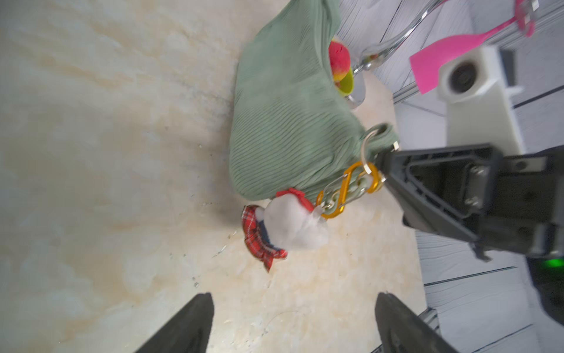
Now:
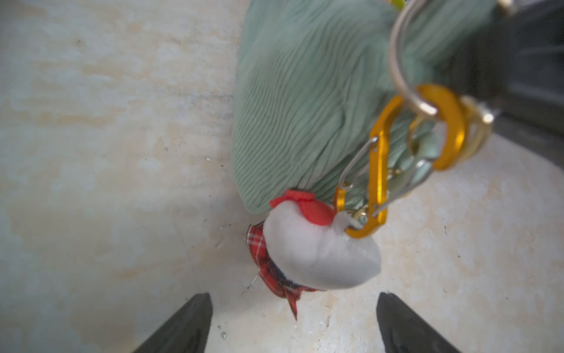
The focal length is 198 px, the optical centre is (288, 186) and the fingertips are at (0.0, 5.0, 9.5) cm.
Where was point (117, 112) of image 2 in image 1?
[125, 81]
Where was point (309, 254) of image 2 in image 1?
[298, 226]
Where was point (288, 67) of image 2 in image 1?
[306, 122]
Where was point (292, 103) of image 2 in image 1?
[304, 141]
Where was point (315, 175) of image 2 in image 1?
[308, 183]
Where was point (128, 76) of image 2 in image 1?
[138, 50]
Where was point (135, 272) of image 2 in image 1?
[128, 226]
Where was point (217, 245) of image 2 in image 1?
[200, 217]
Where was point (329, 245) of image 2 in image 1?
[309, 222]
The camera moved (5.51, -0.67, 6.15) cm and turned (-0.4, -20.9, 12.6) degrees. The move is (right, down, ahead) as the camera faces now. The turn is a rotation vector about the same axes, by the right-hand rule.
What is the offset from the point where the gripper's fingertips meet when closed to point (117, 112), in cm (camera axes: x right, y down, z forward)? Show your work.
In image 1: (125, 81)
Lens distortion: small
With the camera's turn undone = (125, 81) rotated by (0.4, 20.9, -12.6) degrees = (207, 124)
Parallax in x = 207 - 117 = 90 px
Pixels from centre = 207 - 288 = -81 px
Depth = (focal length * move right - pixels from centre * move ahead) / parallax = (198 * 5.51 - (-81) * 6.15) / 90 = (1090.98 - (-498.15)) / 90 = 1589.13 / 90 = 17.7 cm
Right of the camera: about -15.3 cm
Down from the camera: about -6.3 cm
Offset = (right, down, depth) - fingertips = (-15.3, -6.3, 17.7) - (0.0, 5.0, 9.5) = (-15.3, -11.3, 8.2) cm
If I closed now, would that point be between the fingertips? no
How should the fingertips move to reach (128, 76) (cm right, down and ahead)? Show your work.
In image 1: (138, 50)
Lens distortion: small
With the camera's turn undone = (138, 50) rotated by (0.4, 20.9, -12.6) degrees = (210, 96)
Parallax in x = 210 - 128 = 82 px
Pixels from centre = 210 - 288 = -78 px
Depth = (focal length * move right - pixels from centre * move ahead) / parallax = (198 * 5.51 - (-78) * 6.15) / 82 = (1090.98 - (-479.7)) / 82 = 1570.68 / 82 = 19.2 cm
Right of the camera: about -15.6 cm
Down from the camera: about -10.1 cm
Offset = (right, down, depth) - fingertips = (-15.6, -10.1, 19.2) - (0.0, 5.0, 9.5) = (-15.6, -15.1, 9.7) cm
If I closed now, would that point be between the fingertips? no
